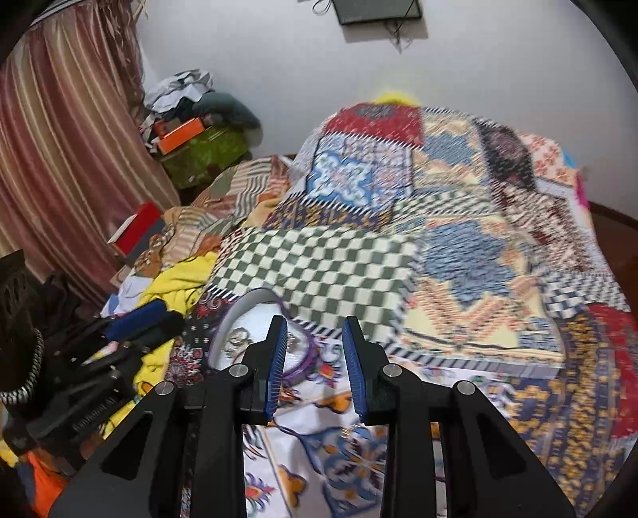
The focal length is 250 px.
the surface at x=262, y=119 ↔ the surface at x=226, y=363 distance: 1580 millimeters
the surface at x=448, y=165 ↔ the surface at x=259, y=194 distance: 641 millimeters
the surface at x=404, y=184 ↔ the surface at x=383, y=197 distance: 52 millimeters
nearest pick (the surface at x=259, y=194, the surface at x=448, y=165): the surface at x=448, y=165
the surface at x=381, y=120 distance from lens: 509 millimeters
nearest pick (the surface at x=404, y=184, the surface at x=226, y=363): the surface at x=226, y=363
